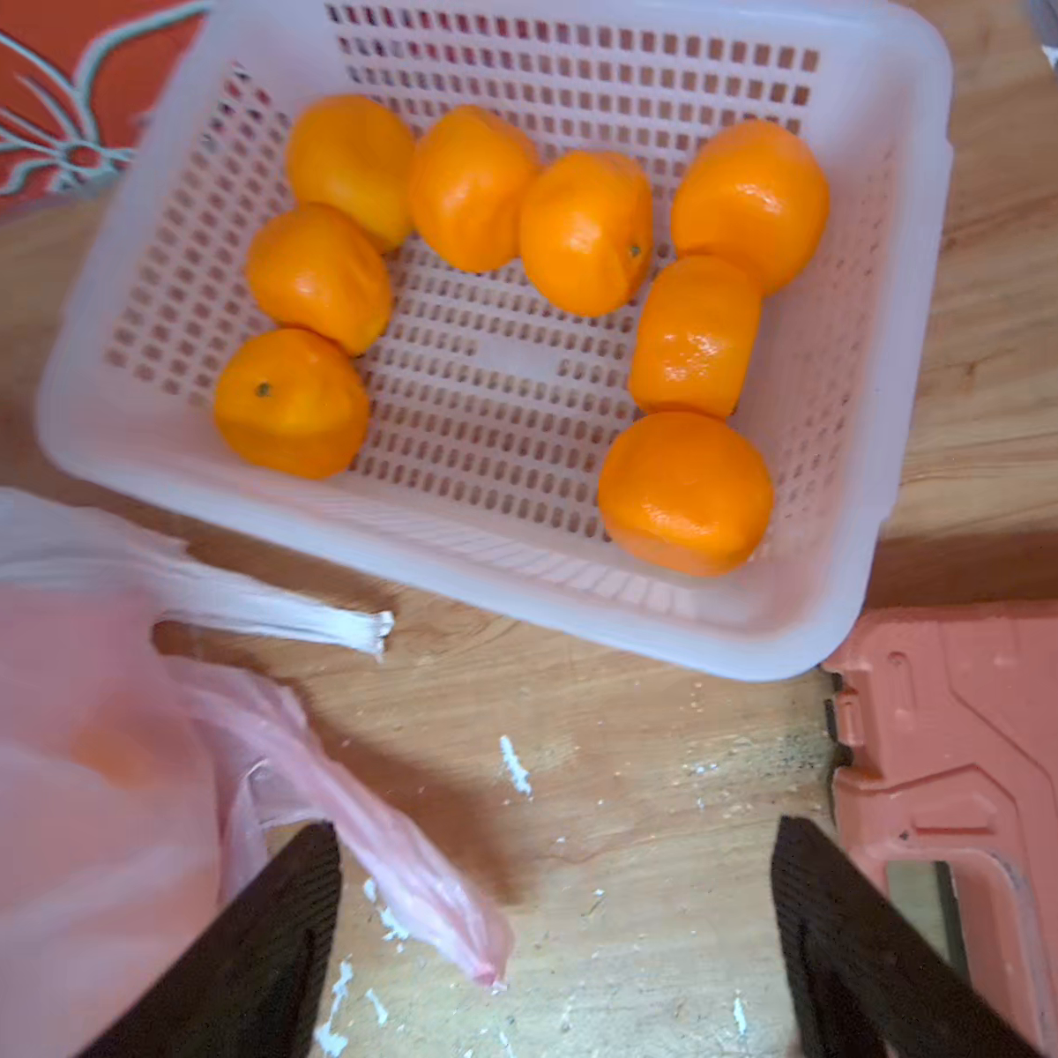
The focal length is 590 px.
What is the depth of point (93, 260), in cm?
27.7
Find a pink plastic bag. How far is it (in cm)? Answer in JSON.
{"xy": [10, 791], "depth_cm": 20.8}
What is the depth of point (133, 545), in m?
0.329
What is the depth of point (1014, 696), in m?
0.227
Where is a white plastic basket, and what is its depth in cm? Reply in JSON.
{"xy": [827, 402], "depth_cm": 23.9}
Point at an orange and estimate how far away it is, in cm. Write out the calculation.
Pixel: (750, 207)
Edge pixels: (686, 172), (822, 232)
Apparent size = √((822 − 686)² + (232 − 172)²) = 149 px
Actual size ≈ 6.9 cm
Depth = focal length × actual size ÷ apparent size = 590 × 6.9 ÷ 149 = 27.3 cm
